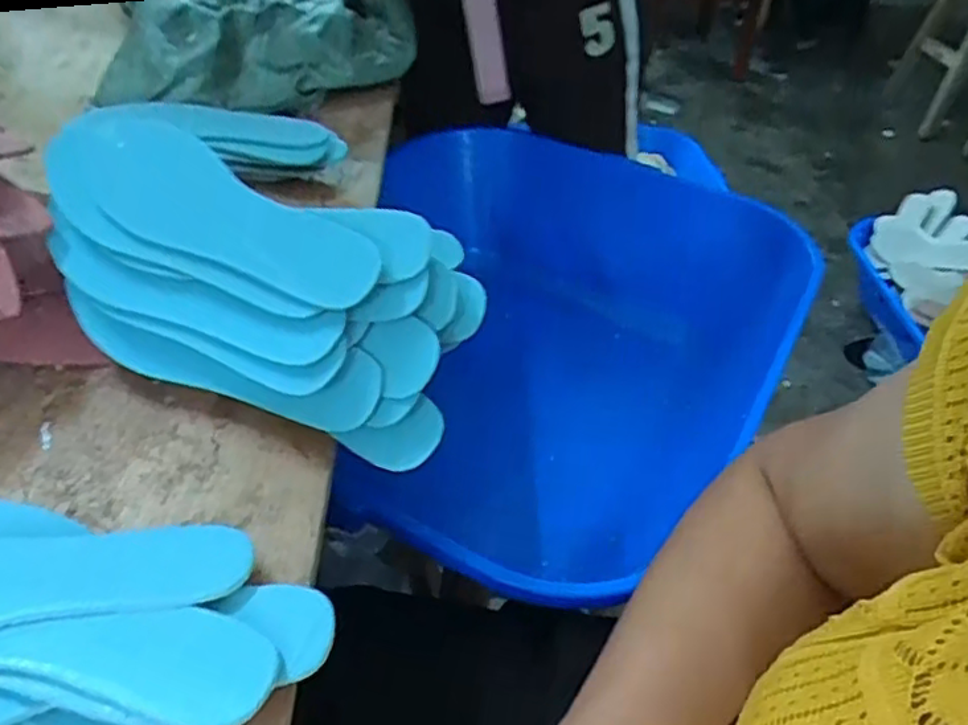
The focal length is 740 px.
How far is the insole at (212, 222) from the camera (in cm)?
45.6
